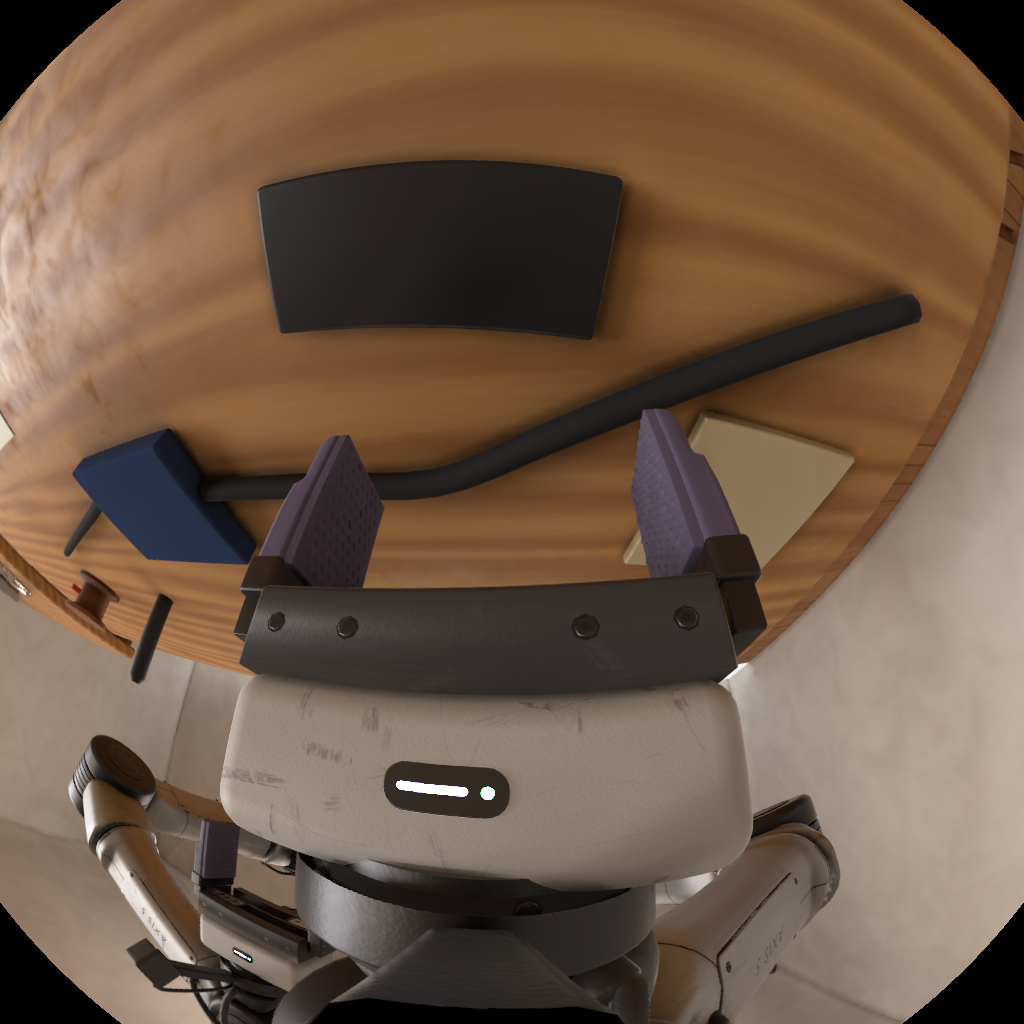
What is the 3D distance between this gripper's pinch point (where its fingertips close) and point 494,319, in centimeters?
6.0

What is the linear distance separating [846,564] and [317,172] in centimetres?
276.1

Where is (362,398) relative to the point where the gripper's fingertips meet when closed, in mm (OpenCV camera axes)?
(-69, -40, 48)

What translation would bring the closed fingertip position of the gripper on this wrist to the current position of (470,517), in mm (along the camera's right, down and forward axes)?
(-21, 20, 115)

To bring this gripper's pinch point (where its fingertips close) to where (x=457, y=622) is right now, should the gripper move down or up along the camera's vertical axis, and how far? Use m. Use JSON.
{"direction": "down", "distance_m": 0.036}

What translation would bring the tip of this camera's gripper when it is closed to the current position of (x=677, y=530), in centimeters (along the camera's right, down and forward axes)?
(4.4, 2.1, -4.4)

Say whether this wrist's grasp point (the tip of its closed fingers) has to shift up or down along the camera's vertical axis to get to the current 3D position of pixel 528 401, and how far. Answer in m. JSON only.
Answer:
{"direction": "up", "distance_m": 0.036}

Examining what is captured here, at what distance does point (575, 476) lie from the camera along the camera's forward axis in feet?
0.709

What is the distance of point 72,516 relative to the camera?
0.267 meters

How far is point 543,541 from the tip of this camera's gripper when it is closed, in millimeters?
140

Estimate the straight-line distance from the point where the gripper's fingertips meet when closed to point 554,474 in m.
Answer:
0.090

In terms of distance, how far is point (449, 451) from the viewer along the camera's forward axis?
20.4cm

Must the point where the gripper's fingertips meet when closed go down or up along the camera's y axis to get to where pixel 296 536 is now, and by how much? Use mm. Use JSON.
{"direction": "down", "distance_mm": 23}

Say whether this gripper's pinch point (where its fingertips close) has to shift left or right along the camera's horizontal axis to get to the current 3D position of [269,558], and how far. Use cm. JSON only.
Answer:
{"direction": "left", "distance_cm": 5.7}

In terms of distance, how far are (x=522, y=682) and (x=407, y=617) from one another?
0.078ft

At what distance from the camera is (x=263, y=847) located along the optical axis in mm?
340

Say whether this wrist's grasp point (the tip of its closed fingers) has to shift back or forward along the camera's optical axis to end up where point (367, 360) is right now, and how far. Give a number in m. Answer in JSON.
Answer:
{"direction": "forward", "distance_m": 0.032}

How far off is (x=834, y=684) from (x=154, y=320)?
3.118m

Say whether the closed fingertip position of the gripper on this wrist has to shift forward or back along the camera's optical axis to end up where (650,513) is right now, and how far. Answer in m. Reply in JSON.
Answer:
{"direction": "back", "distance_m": 0.019}

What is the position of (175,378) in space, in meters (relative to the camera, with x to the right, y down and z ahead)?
(-0.197, -0.078, 0.157)
